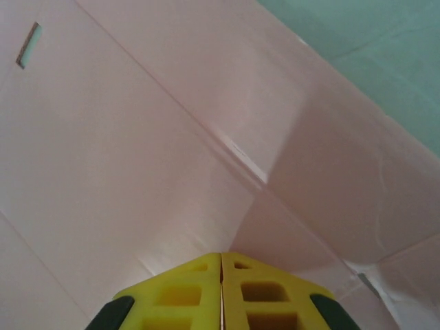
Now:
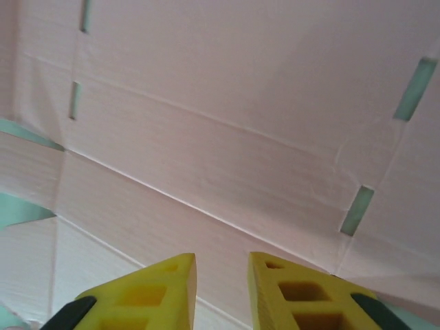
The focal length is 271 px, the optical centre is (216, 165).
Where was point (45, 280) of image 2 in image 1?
out of view
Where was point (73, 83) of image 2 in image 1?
out of view
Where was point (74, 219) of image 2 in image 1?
out of view
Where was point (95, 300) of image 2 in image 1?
on the gripper
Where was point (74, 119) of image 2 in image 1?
out of view
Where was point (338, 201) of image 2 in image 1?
hidden
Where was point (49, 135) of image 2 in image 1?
out of view
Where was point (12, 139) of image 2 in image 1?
out of view
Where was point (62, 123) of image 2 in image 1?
out of view
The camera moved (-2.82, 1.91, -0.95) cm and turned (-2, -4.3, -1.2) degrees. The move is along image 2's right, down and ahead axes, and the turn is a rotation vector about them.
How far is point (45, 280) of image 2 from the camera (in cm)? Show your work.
Match in image 1: out of view, so can't triangulate
Depth by eye ≈ 18.5 cm
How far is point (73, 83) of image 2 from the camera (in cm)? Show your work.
Match in image 1: out of view, so can't triangulate
Depth by eye ≈ 14.6 cm
